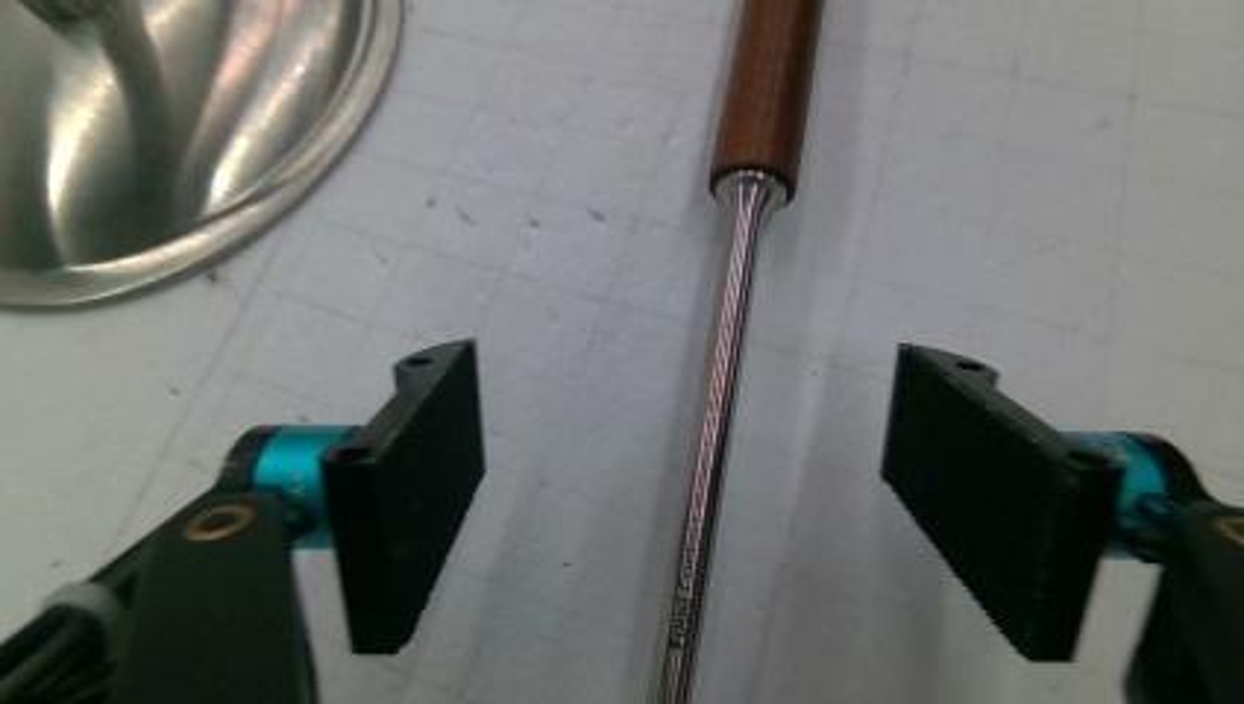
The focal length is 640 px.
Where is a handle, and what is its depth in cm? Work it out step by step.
Position in the image: (776, 92)
Edge pixels: (728, 91), (809, 103)
Size in pixels = sqrt((809 - 728)**2 + (103 - 91)**2) = 82 px
Physical size ~ 1.7 cm
Distance = focal length * physical size / size in pixels = 640 * 1.7 / 82 = 13.3 cm
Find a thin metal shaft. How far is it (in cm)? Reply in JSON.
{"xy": [749, 192], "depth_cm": 12.3}
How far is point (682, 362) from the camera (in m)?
0.129
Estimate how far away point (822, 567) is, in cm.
11.4
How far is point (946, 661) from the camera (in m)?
0.107
